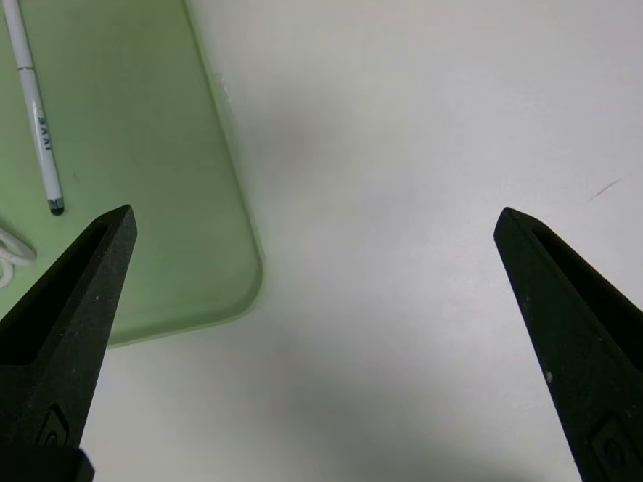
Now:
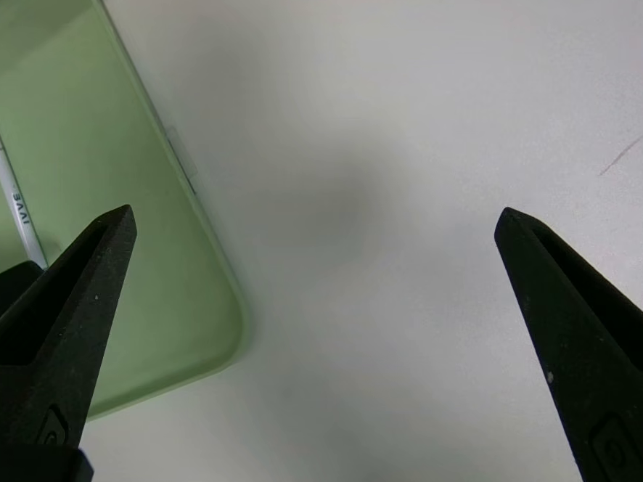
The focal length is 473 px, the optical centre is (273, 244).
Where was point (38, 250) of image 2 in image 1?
[54, 180]
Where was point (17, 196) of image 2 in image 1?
[41, 120]
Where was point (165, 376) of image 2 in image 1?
[172, 319]
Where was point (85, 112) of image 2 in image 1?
[134, 49]
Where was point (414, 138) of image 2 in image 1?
[448, 138]
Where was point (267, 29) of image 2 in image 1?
[335, 9]
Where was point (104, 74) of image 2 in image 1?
[161, 15]
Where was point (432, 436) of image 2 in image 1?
[410, 398]
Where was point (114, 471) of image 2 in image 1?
[100, 403]
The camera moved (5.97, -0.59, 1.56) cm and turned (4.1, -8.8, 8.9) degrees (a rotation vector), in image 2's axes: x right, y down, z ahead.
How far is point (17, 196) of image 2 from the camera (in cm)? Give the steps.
Match in image 1: (41, 120)
Lens distortion: small
Corrected for the turn = (41, 120) rotated by (-4.1, 8.8, -8.9) degrees = (115, 191)
Parallax in x = 115 − 17 = 98 px
Pixels from centre = 115 − 273 = -158 px
Depth = (focal length × move right − pixels from centre × move ahead) ÷ parallax = (473 × 5.97 − (-158) × 1.56) ÷ 98 = (2823.81 − (-246.48)) ÷ 98 = 3070.29 ÷ 98 = 31.3 cm
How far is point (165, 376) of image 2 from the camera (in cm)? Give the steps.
Match in image 1: (172, 319)
Lens distortion: small
Corrected for the turn = (172, 319) rotated by (-4.1, 8.8, -8.9) degrees = (260, 361)
Parallax in x = 260 − 165 = 95 px
Pixels from centre = 260 − 273 = -13 px
Depth = (focal length × move right − pixels from centre × move ahead) ÷ parallax = (473 × 5.97 − (-13) × 1.56) ÷ 95 = (2823.81 − (-20.28)) ÷ 95 = 2844.09 ÷ 95 = 29.9 cm
